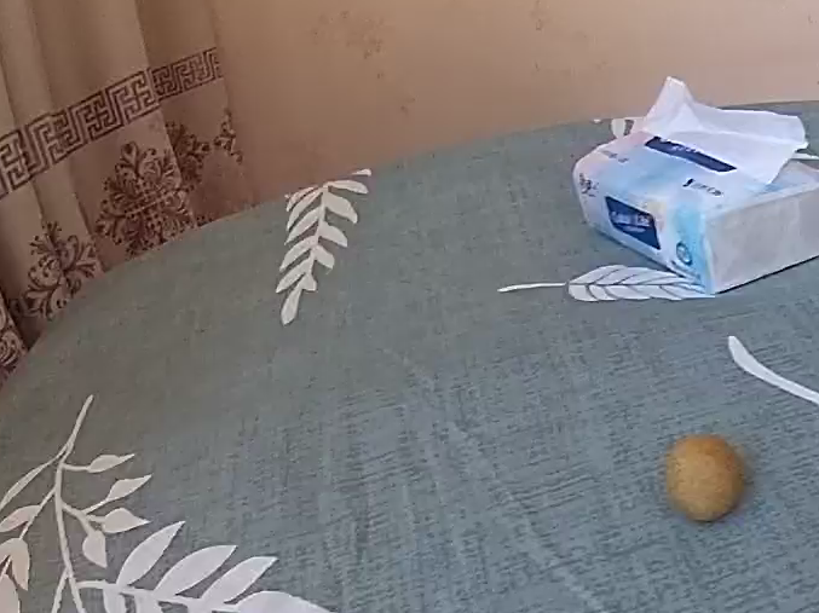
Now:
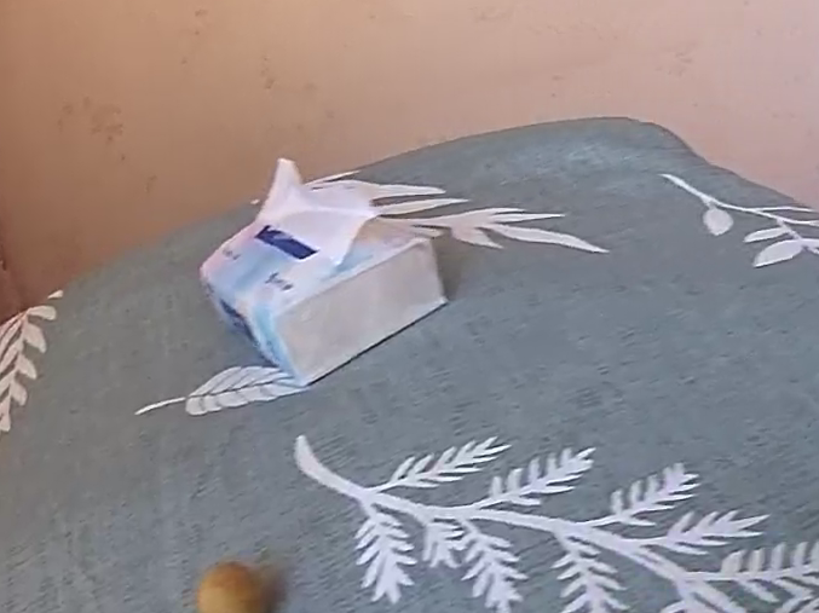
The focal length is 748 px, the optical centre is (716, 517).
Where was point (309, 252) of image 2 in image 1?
[726, 167]
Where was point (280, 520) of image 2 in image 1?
[727, 409]
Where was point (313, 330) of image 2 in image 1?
[736, 241]
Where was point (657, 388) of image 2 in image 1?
out of view
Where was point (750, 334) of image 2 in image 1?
out of view
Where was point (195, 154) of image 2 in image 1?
[457, 82]
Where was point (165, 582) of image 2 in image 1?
[587, 450]
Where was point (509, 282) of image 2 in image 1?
out of view
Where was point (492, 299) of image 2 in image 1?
out of view
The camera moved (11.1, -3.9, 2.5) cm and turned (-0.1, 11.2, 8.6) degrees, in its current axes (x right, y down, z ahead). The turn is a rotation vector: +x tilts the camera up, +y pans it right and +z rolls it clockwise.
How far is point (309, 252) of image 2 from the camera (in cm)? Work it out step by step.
In image 1: (726, 167)
Lens distortion: too large to triangulate
Depth by eye ~ 30.7 cm
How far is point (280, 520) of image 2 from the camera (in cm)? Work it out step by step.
In image 1: (727, 409)
Lens distortion: too large to triangulate
Depth by eye ~ 25.2 cm
